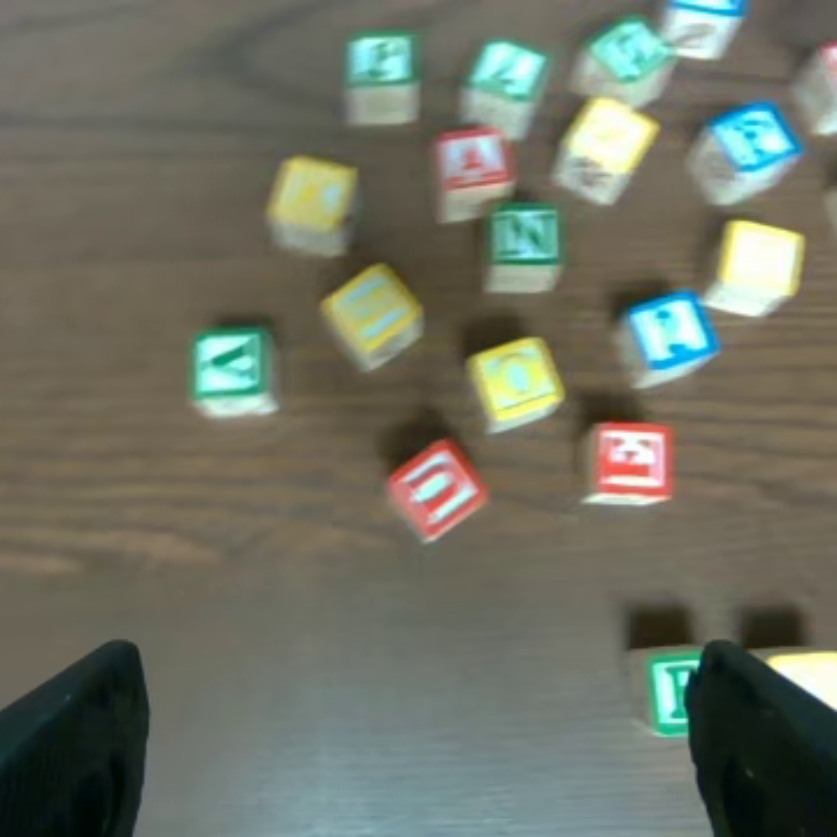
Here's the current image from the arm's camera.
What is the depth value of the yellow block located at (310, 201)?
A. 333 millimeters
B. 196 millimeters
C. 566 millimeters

A.

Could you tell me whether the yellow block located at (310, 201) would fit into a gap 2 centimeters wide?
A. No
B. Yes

A.

